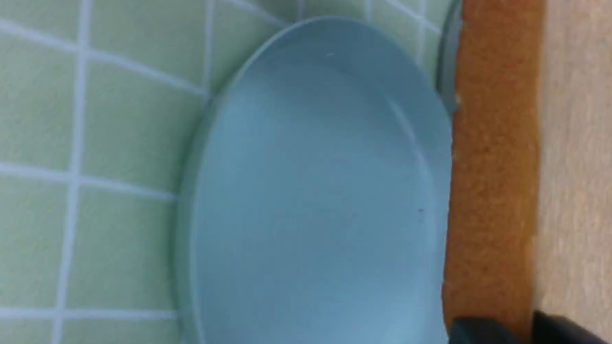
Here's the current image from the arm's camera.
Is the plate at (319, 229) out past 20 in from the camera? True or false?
false

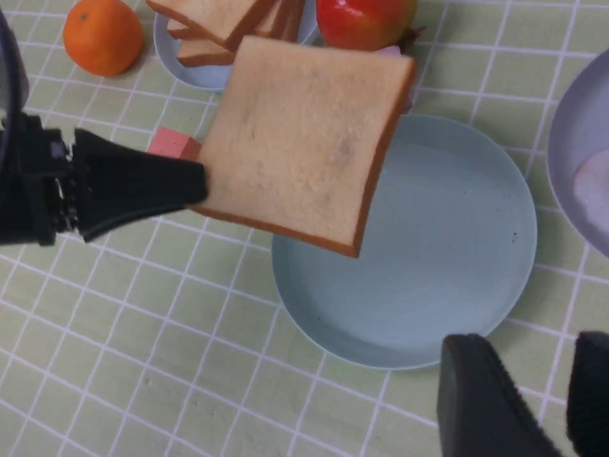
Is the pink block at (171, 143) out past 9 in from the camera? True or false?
true

